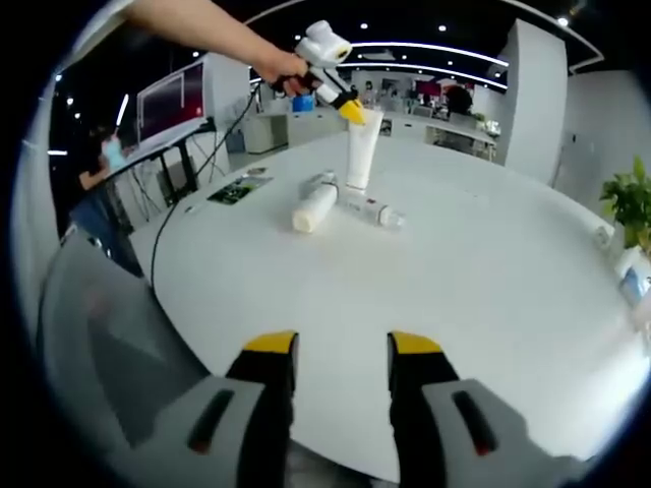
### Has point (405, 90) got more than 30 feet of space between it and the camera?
no

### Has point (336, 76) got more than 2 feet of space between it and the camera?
no

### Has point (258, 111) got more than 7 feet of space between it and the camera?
yes

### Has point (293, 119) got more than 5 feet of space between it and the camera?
yes

